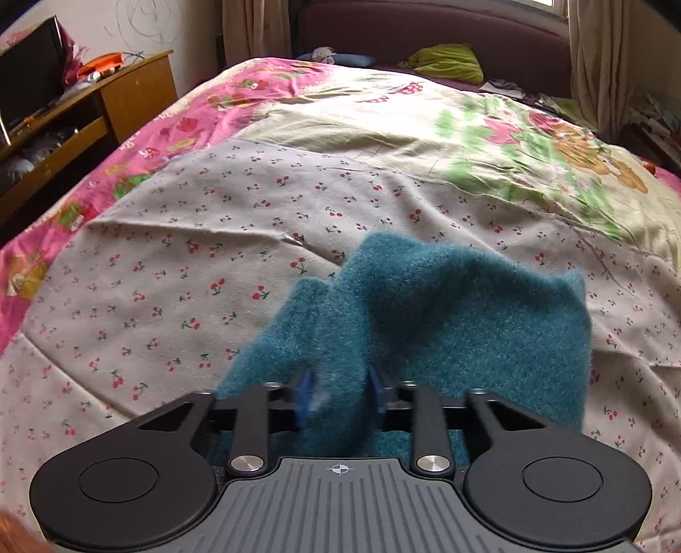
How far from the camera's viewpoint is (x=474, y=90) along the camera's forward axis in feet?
3.506

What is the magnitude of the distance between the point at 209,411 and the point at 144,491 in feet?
0.118

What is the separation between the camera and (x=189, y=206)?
327 mm

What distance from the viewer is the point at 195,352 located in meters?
0.229

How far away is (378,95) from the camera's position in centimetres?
62.7

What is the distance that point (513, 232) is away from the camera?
328 mm

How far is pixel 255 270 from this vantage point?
0.268 metres

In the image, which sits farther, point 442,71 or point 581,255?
point 442,71

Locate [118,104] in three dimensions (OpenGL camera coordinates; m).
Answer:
(-0.777, 0.661, -0.748)

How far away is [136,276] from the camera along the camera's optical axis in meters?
0.279

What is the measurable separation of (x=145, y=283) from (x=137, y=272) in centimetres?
2.2

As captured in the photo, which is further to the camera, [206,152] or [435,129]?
[435,129]

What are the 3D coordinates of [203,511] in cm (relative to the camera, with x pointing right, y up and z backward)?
(-2.4, -3.7, -4.1)

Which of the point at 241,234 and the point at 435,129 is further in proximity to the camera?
the point at 435,129

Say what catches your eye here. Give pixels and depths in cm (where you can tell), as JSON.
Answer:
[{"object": "green garment", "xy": [447, 64], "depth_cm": 118.2}, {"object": "teal cloth", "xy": [447, 306]}, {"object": "dark red sofa", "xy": [425, 25]}]

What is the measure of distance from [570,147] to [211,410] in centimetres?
77.5

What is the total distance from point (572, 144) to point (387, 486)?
31.69 inches

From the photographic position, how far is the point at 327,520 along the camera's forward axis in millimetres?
43
